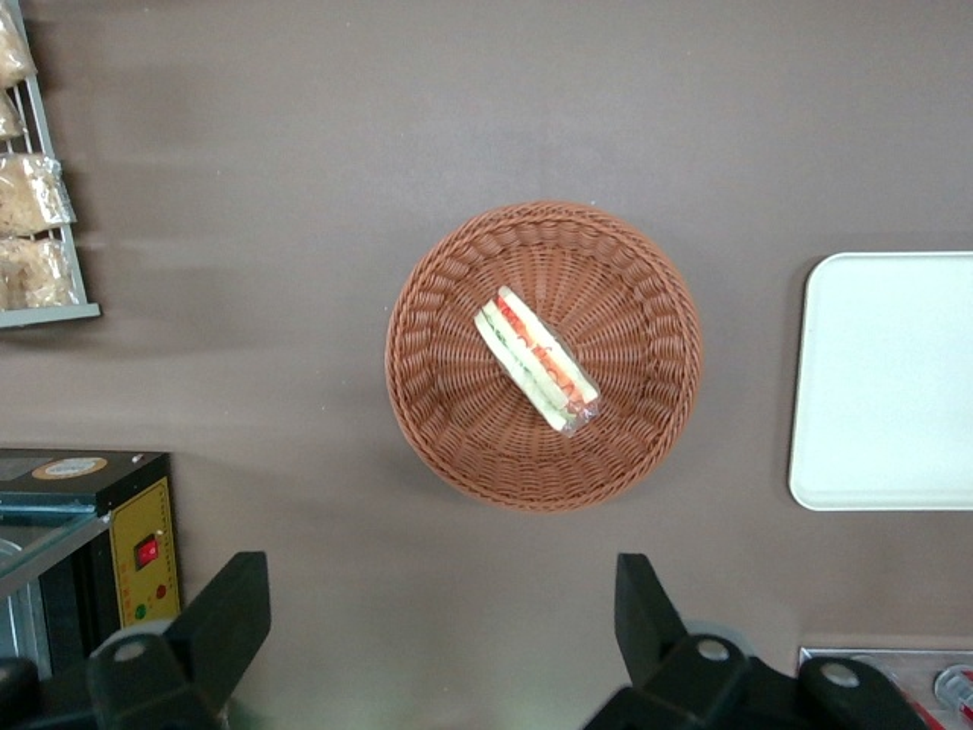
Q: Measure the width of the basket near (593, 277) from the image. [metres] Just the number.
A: 0.289
